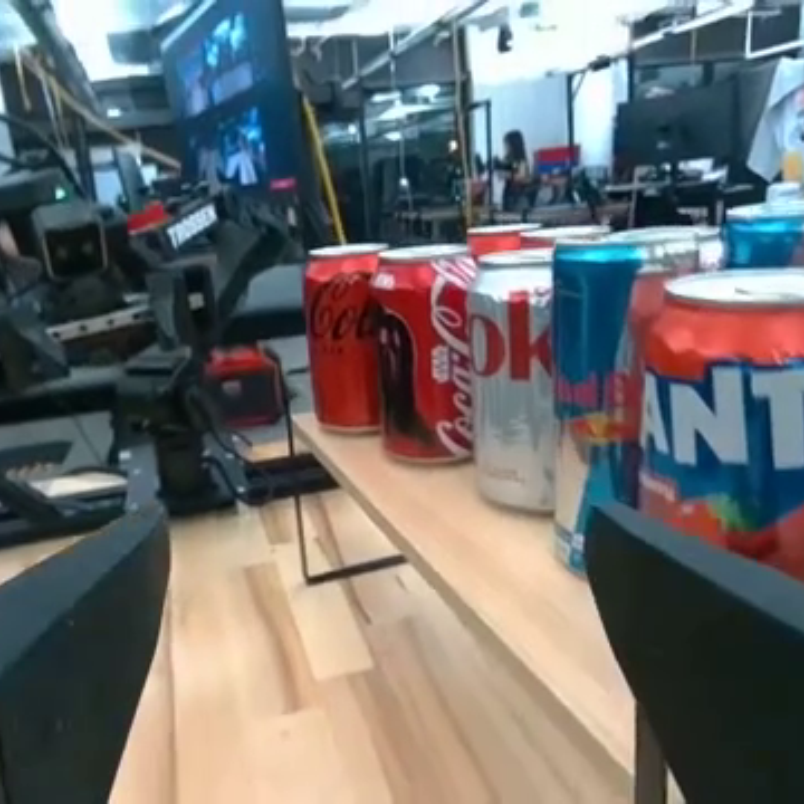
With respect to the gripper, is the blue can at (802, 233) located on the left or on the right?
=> right
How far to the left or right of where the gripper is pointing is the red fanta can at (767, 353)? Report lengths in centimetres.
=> right by 11.0 centimetres
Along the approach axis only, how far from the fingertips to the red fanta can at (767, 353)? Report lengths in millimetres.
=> ~91 millimetres
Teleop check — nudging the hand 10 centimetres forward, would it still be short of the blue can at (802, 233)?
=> yes
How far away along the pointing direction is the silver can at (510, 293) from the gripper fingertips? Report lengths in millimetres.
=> ~227 millimetres
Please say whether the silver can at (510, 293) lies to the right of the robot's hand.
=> yes
